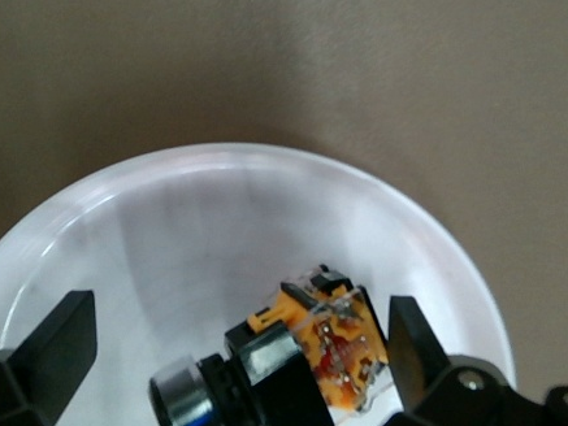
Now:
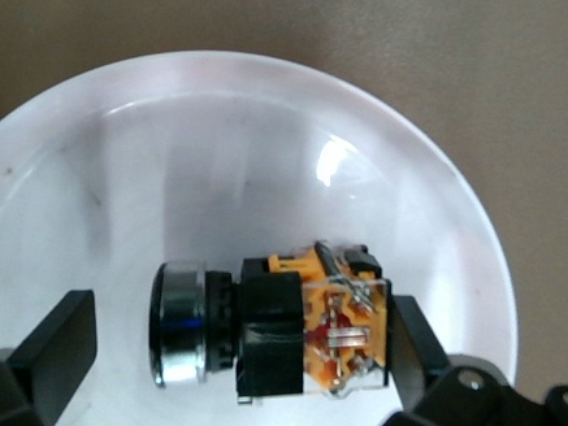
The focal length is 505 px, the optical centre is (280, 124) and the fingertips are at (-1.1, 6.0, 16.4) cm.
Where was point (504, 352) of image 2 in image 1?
[490, 324]
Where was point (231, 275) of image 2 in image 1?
[220, 355]
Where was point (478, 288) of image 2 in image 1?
[449, 271]
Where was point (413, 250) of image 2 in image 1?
[376, 254]
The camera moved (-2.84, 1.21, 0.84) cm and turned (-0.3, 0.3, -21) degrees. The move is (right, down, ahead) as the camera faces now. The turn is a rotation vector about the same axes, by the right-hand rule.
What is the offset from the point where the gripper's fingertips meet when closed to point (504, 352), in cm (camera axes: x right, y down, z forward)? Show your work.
Same point in image 1: (490, 324)
Lens distortion: small
With the camera's turn undone = (490, 324) rotated by (0.3, -0.3, 21) degrees = (402, 382)
Parallax in x = 402 − 504 = -102 px
Pixels from centre = 402 − 280 = 122 px
Depth = (focal length × move right − pixels from centre × move ahead) / parallax = (505 × (-2.84) − 122 × 0.84) / (-102) = (-1434.2 − 102.48) / (-102) = -1536.68 / (-102) = 15.1 cm
Right of the camera ≈ 6.8 cm
Down from the camera ≈ 6.9 cm
From the fingertips = (right, down, depth) − fingertips = (6.8, 6.9, 15.1) − (-1.1, 6.0, 16.4) = (7.9, 0.9, -1.3) cm
If I closed now, would that point be between the fingertips? no
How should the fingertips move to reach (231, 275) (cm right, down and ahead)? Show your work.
Same point in image 1: (220, 355)
Lens distortion: small
With the camera's turn undone = (220, 355) rotated by (0.3, -0.3, 21) degrees = (139, 315)
Parallax in x = 139 − 231 = -92 px
Pixels from centre = 139 − 280 = -141 px
Depth = (focal length × move right − pixels from centre × move ahead) / parallax = (505 × (-2.84) − (-141) × 0.84) / (-92) = (-1434.2 − (-118.44)) / (-92) = -1315.76 / (-92) = 14.3 cm
Right of the camera = (x − centre x) × depth / focal length = (231 − 280) × 14.3 / 505 = -1.4 cm
Down from the camera = (y − centre y) × depth / focal length = (275 − 124) × 14.3 / 505 = 4.3 cm
From the fingertips = (right, down, depth) − fingertips = (-1.4, 4.3, 14.3) − (-1.1, 6.0, 16.4) = (-0.3, -1.7, -2.1) cm
If I closed now, would that point be between the fingertips? no
